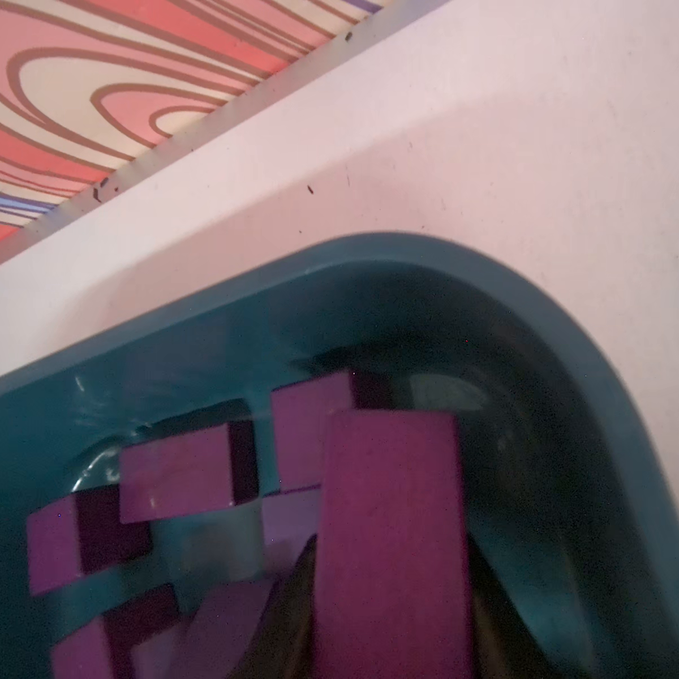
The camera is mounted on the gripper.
How far left/right must the TCP travel to sit in line with the purple brick near 80,541?
Answer:
For the purple brick near 80,541: 12.1 cm to the left.
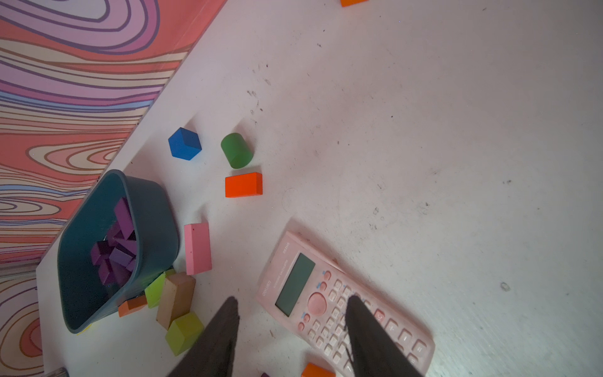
How far left/right must the TCP travel to sit in line with the pink bar near 195,231?
Answer:
For the pink bar near 195,231: 13.0 cm to the left.
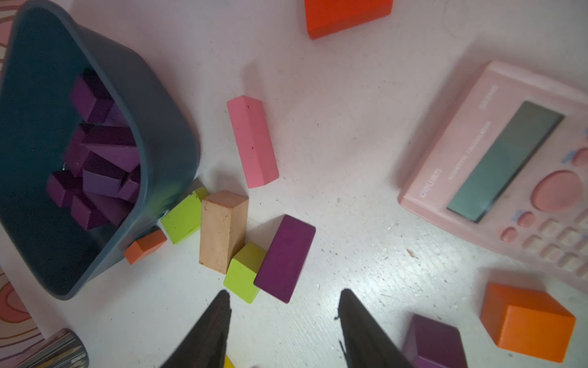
How far left/right must the TCP travel to sit in line with the pale pink bar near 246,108?
Answer:
For the pale pink bar: 2.8 cm to the left.
